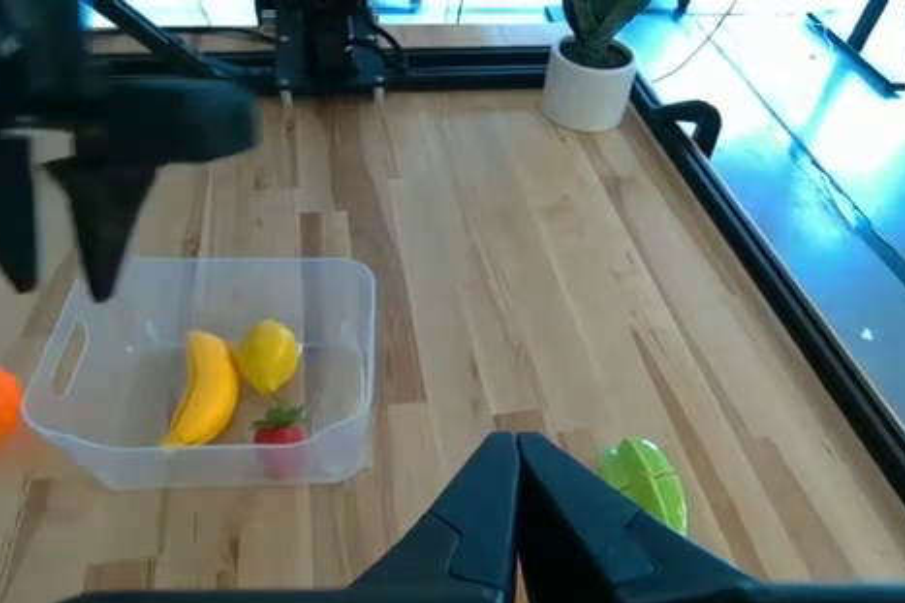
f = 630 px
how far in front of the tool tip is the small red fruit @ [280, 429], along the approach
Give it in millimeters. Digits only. 284
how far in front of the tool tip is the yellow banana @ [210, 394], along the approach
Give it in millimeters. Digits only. 287
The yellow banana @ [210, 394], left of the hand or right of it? left
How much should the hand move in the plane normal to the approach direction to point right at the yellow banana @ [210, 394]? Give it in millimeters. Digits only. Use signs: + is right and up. -176, -118
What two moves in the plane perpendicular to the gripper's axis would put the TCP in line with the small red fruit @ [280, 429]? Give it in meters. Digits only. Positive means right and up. -0.131, -0.143
